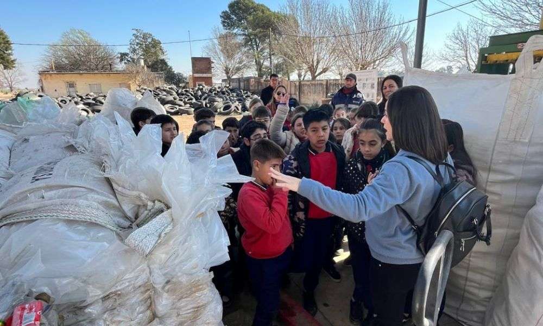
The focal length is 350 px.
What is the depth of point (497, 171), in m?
1.482
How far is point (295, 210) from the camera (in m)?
1.796
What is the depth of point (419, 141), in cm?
123.1
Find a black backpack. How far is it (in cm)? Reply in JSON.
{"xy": [453, 214], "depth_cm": 116.9}
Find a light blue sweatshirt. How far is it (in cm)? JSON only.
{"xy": [384, 208], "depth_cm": 120.6}
